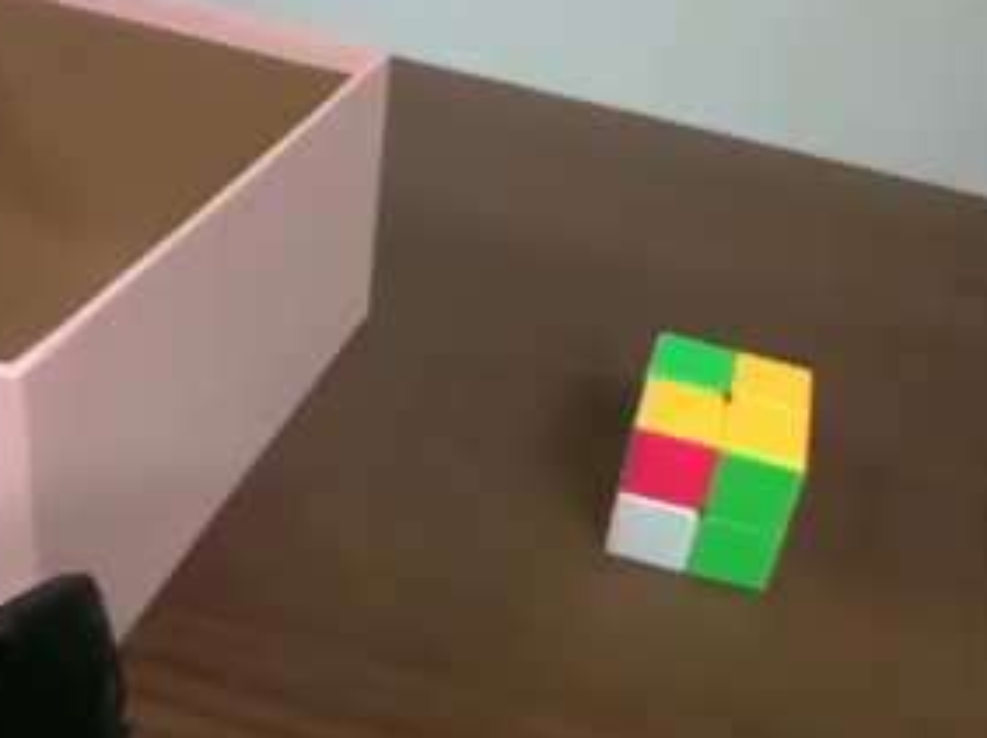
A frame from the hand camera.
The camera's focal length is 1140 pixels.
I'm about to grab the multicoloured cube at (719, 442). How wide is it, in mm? 49 millimetres
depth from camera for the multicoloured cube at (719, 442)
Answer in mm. 317 millimetres
